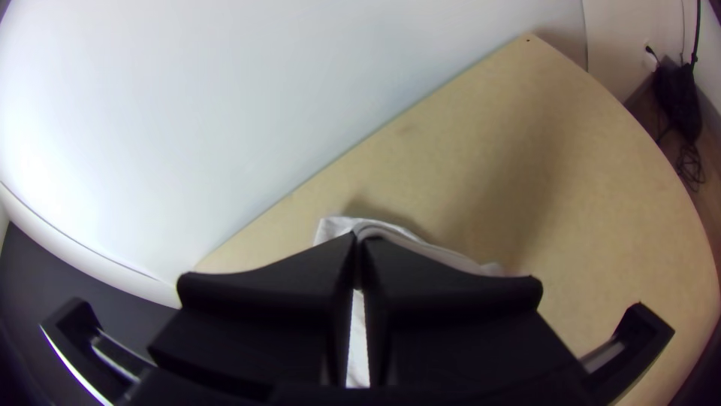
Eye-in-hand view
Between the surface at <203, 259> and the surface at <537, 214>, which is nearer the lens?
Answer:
That's the surface at <537, 214>.
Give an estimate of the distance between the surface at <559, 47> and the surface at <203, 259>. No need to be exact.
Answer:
About 125 centimetres, straight-line.
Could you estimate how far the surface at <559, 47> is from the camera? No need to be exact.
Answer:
That's 43 centimetres.
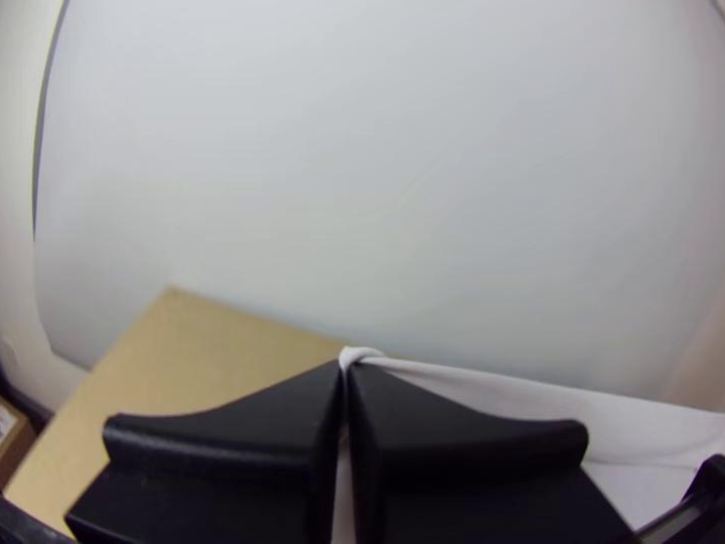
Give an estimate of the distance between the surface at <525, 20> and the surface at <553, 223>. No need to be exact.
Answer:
About 36 centimetres, straight-line.
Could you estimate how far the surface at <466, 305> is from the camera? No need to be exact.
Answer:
That's 63 centimetres.
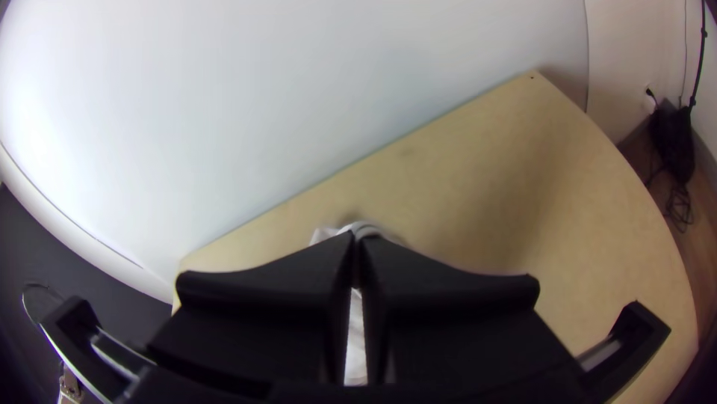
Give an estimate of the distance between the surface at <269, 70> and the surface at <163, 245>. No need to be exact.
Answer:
About 77 centimetres, straight-line.
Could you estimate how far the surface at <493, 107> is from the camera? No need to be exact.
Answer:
That's 41 centimetres.
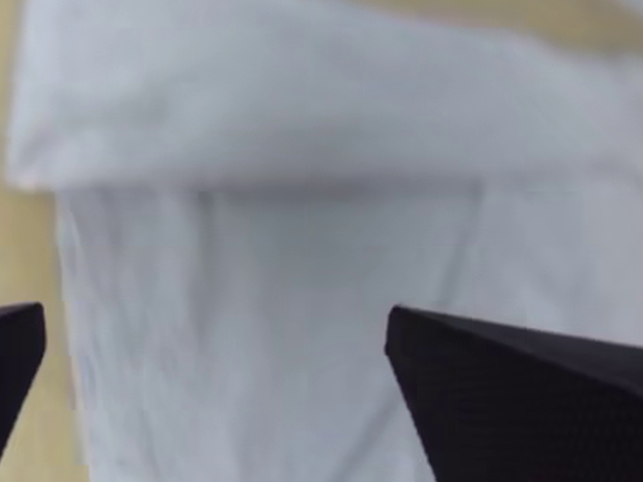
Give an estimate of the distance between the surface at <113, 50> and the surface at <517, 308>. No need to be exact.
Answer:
About 29 centimetres, straight-line.
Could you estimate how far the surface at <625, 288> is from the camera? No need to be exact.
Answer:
That's 44 centimetres.
